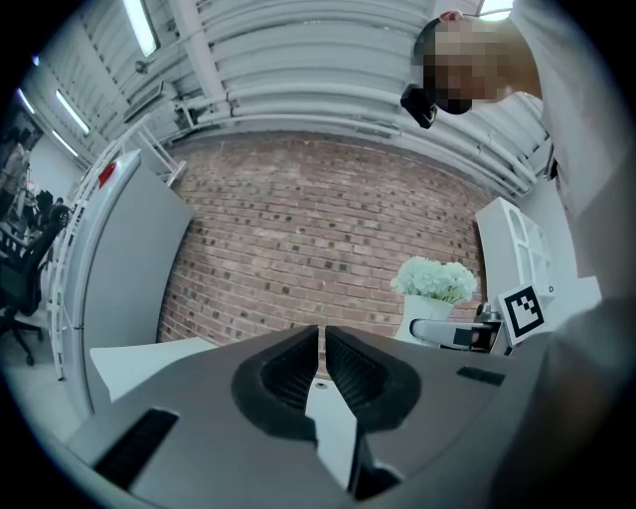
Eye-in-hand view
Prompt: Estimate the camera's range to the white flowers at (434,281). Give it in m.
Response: About 0.167 m

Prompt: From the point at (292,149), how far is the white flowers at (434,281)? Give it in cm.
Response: About 133.9 cm

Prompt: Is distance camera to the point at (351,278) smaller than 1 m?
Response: Yes

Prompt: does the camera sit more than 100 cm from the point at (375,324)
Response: No

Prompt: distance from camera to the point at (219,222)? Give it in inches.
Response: About 34.6 in

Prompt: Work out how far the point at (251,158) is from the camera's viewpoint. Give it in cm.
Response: About 106.1 cm

